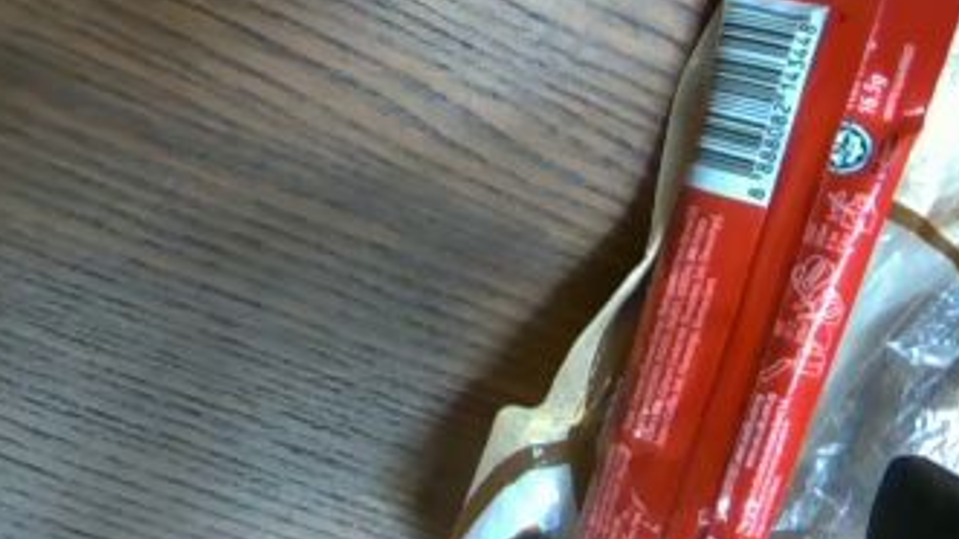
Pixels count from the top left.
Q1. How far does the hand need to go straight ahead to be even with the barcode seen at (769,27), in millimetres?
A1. The barcode seen at (769,27): 73 mm.

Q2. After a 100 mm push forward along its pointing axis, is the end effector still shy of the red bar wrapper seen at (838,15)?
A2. no

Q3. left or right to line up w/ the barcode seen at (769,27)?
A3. Should be right.

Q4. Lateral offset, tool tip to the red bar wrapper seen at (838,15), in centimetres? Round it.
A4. Probably 7 cm right.

